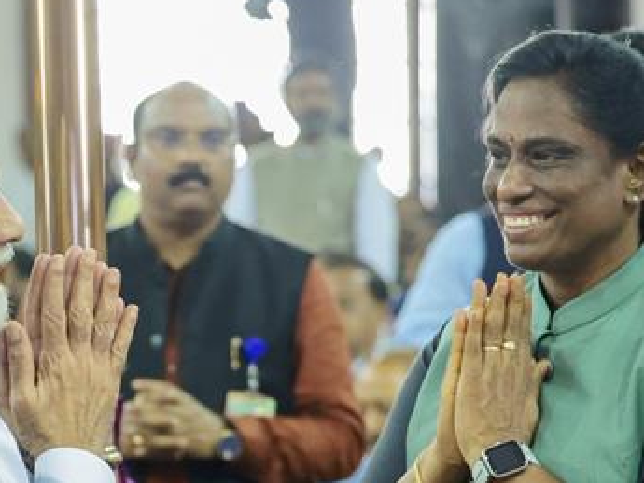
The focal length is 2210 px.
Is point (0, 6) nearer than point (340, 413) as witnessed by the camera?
No

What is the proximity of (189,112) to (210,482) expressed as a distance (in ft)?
2.65

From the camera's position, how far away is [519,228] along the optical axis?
9.49ft

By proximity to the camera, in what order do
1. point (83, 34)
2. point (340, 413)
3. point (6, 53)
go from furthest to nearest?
point (6, 53)
point (340, 413)
point (83, 34)

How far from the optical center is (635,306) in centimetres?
284

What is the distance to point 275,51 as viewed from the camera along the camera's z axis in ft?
46.2

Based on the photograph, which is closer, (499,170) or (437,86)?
(499,170)

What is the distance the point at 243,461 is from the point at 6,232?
173 centimetres

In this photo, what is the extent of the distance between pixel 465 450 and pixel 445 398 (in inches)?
3.4

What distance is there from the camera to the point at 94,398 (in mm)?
2671

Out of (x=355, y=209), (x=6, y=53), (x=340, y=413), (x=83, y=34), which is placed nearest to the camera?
(x=83, y=34)

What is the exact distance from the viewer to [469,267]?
5.16m

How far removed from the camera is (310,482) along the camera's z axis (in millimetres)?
4448

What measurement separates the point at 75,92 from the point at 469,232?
266cm

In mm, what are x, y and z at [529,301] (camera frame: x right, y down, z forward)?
(264, 76, 2821)

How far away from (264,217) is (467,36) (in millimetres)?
1213

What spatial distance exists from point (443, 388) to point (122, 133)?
8610 millimetres

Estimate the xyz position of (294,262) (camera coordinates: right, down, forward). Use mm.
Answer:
(-58, 42, 4591)

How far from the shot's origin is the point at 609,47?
2920 mm

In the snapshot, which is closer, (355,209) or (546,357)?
(546,357)

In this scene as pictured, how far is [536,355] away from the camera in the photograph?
290 cm

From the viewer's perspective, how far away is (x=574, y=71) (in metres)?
2.89

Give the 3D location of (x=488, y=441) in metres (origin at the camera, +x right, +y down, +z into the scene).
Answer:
(0.21, 0.25, 2.76)
